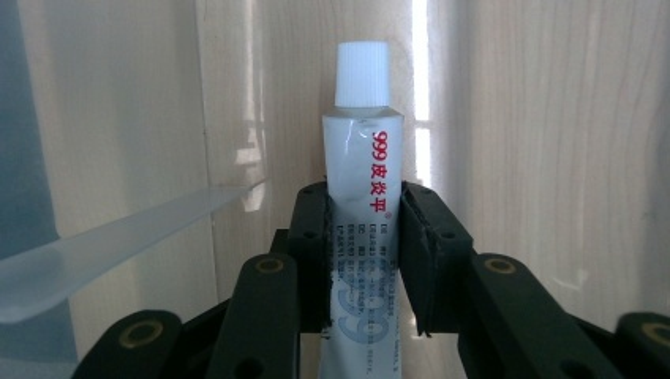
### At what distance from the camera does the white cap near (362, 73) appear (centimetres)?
around 8.5 centimeters

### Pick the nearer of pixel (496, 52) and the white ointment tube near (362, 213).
the white ointment tube near (362, 213)

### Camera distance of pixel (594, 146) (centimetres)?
around 12.3 centimeters

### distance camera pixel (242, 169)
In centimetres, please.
around 12.5 centimeters

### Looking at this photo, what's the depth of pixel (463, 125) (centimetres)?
around 12.2 centimeters

